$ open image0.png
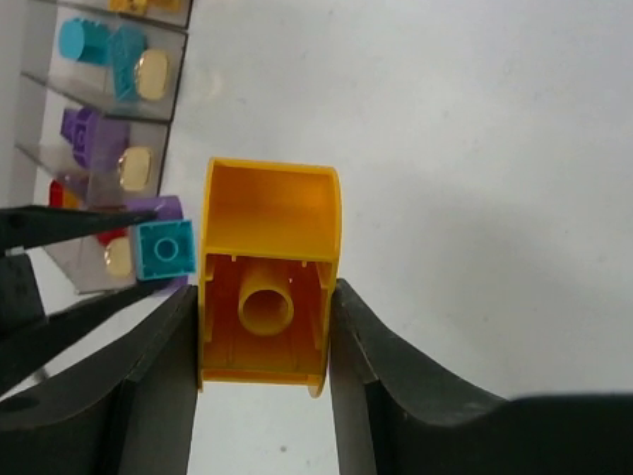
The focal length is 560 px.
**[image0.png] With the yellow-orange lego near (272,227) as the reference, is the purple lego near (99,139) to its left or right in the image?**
left

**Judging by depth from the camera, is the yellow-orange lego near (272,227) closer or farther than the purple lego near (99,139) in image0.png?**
closer

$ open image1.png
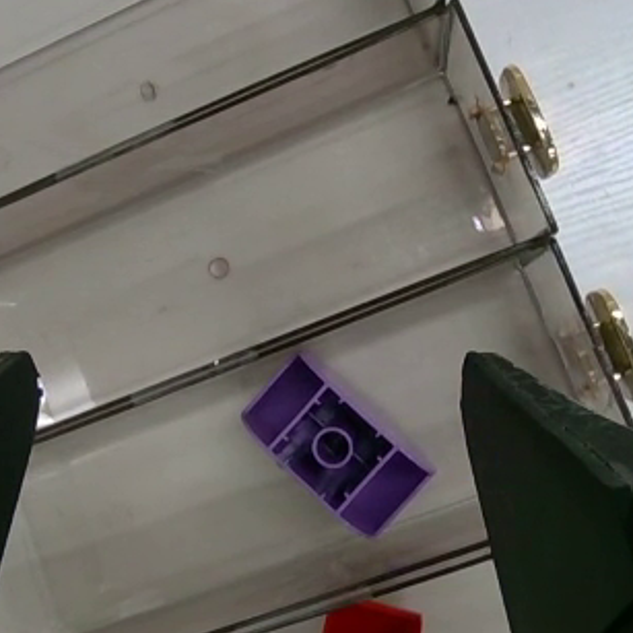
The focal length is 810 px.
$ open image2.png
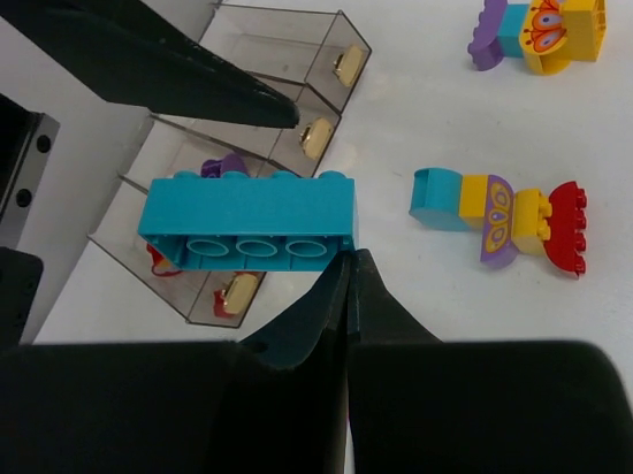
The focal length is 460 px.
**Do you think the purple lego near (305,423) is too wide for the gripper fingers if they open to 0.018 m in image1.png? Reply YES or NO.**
YES

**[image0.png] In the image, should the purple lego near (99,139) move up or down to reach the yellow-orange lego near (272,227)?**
down

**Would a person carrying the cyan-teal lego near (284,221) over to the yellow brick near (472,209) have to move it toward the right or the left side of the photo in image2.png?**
right

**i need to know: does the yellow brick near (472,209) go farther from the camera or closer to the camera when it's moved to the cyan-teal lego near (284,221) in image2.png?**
closer

